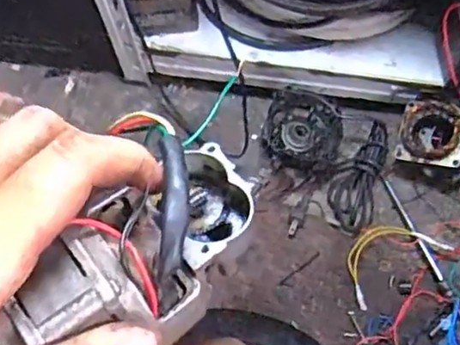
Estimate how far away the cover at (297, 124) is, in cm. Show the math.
Edge pixels: (262, 128), (343, 128)
True size ≈ 9.5 cm
Apparent size = 343 - 262 = 81 px
Focal length ≈ 590 px
Distance from the camera = focal length * true size / apparent size = 590 * 9.5 / 81 = 69.2 cm
